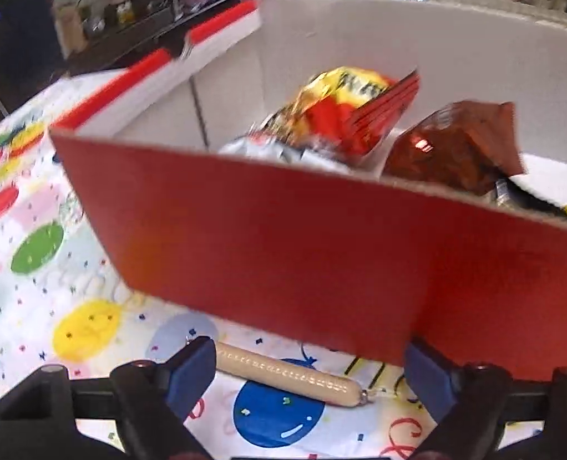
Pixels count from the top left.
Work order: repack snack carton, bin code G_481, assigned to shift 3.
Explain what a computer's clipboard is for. It temporarily holds copied or cut data so it can be pasted elsewhere.
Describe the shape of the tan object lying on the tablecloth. It is a long, thin cylinder with narrowed ends.
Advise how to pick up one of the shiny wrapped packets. Grip it gently by an edge, without crushing it
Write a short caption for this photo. Red-sided box of snacks on a party tablecloth
What's the range from the camera to the tan sausage stick @ x=290, y=374? [inches] Round it. Return JSON. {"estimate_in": 7}
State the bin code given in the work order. The bin code is G_481.
